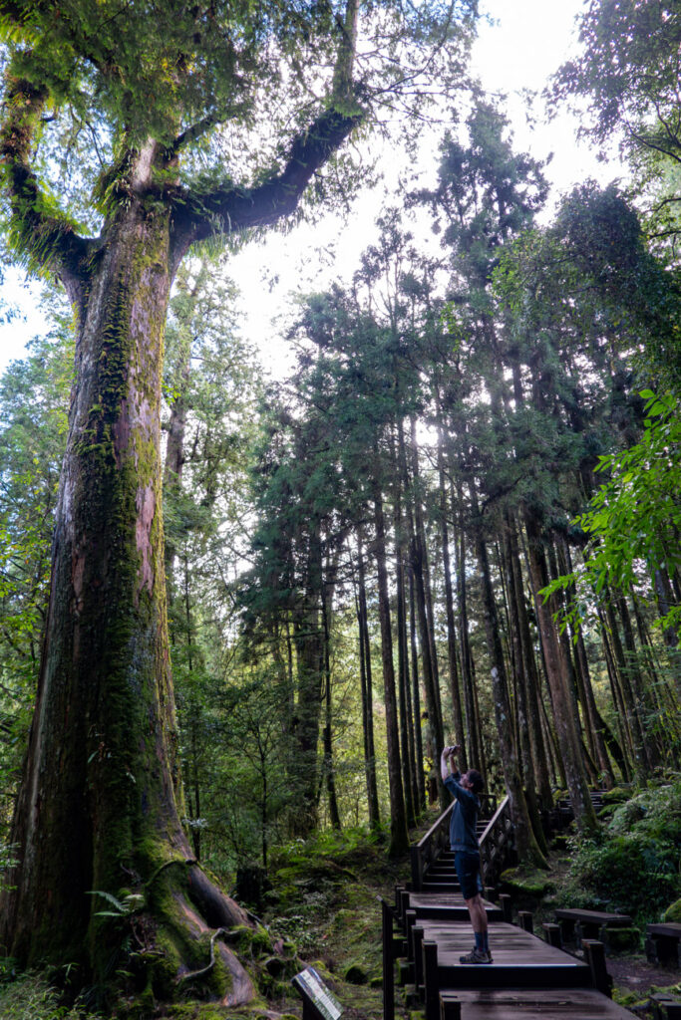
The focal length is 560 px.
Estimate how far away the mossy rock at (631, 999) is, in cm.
583.2
